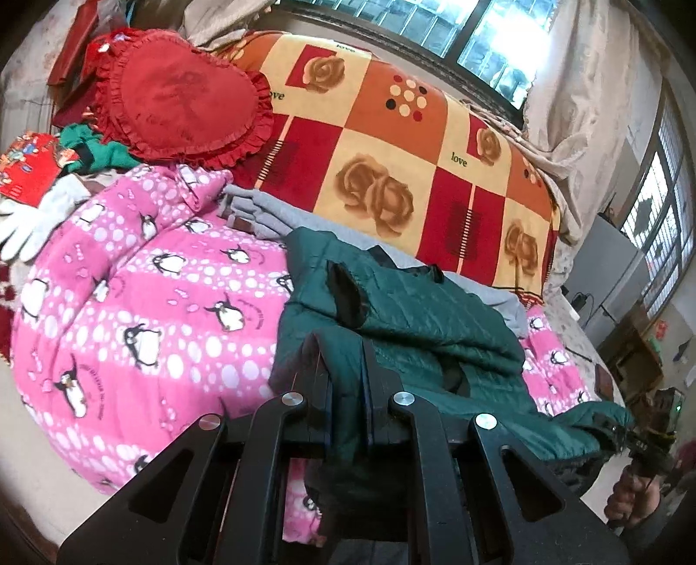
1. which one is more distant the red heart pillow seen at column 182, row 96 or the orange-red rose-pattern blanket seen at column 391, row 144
The orange-red rose-pattern blanket.
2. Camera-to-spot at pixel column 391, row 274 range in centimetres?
Approximately 34.5 centimetres.
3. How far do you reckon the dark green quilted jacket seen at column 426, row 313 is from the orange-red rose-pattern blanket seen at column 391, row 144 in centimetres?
Approximately 47.1 centimetres.
